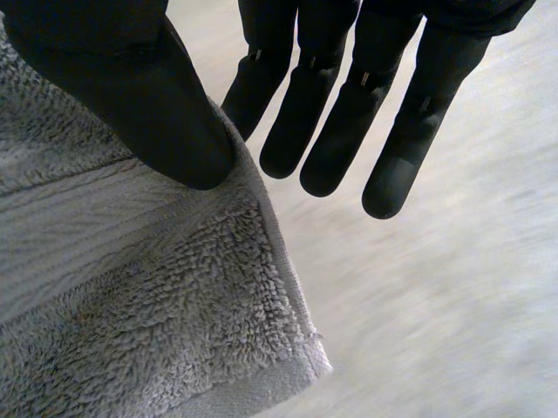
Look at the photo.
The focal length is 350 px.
The spot at [490, 166] sits 18.0 in from the camera.
The estimated distance from the spot at [489, 289] to the spot at [377, 335] is 6.3 in.
The depth of the spot at [348, 348] is 19.6 in.
From the viewpoint of this photo, the spot at [489, 289] is 17.6 in away.
Taking depth into account, the spot at [402, 353] and the spot at [376, 394] are 2.8 in apart.
distance from the spot at [428, 381] to the spot at [348, 348] is roughly 4.5 in
